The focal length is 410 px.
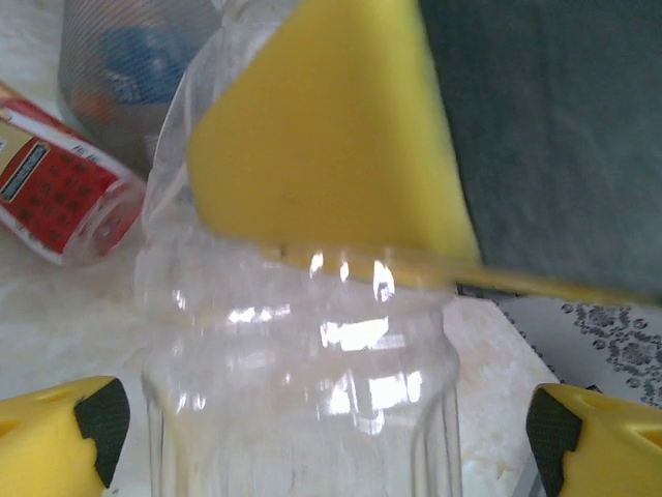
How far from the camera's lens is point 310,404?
0.289 meters

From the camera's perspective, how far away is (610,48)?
3.5cm

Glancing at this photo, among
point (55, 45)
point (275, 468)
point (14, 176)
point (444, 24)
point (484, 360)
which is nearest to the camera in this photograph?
point (444, 24)

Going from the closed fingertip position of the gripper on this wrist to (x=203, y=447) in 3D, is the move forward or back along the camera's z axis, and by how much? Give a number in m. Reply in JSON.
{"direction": "forward", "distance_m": 0.139}

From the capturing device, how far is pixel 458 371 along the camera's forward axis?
1.336ft

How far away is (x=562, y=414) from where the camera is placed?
0.269ft

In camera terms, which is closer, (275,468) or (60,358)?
(60,358)

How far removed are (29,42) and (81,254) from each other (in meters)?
0.262

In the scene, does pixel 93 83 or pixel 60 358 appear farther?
pixel 93 83

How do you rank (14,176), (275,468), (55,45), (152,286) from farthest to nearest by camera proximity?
(55,45) → (152,286) → (275,468) → (14,176)

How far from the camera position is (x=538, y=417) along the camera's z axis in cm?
9.1

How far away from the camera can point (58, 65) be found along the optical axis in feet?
1.064

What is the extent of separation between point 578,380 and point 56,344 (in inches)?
24.44

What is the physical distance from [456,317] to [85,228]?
1.271 ft

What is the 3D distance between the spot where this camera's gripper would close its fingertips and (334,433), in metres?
0.213

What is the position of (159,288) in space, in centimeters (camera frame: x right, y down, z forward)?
(-11.3, 2.5, 27.8)

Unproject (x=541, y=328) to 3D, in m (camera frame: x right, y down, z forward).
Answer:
(0.313, 0.110, 0.582)

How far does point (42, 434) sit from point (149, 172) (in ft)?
0.928

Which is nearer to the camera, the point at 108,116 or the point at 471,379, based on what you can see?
the point at 108,116

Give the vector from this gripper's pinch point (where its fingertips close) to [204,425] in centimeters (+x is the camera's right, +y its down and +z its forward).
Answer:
(-7.2, 6.9, 14.7)

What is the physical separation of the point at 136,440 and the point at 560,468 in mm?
208

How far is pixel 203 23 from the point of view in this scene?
0.755 ft

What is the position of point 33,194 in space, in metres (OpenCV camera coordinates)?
(-0.152, -0.030, 0.211)

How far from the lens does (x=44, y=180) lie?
0.693ft

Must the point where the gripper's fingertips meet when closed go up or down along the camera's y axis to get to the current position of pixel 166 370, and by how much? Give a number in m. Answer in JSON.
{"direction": "down", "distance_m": 0.038}

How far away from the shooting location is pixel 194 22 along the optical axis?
0.757 feet
